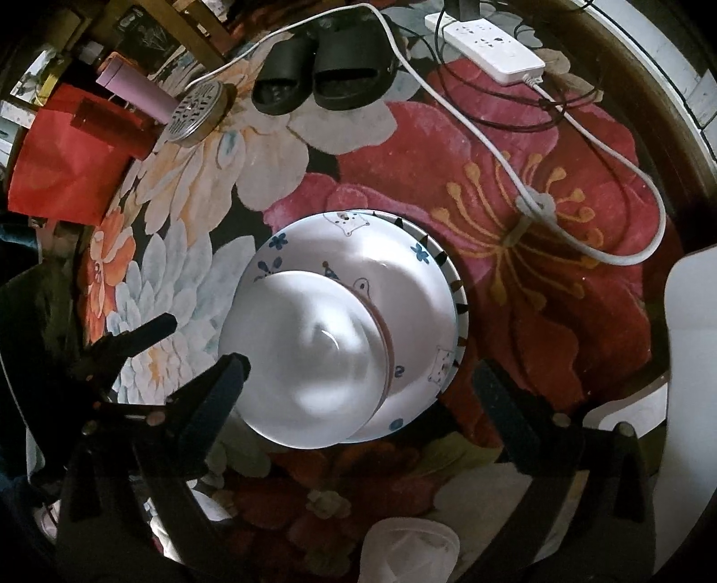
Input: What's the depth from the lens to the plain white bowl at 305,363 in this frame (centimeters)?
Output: 16.5 centimeters.
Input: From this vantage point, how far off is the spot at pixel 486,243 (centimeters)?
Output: The camera is 24.1 centimeters from the spot at pixel 486,243.
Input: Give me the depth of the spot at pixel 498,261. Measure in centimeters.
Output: It's roughly 23.6 centimeters from the lens.
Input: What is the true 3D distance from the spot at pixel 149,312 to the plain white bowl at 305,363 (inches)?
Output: Approximately 14.5 inches.
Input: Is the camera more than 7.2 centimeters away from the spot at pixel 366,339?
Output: Yes.
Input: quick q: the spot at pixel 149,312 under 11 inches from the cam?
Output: No.
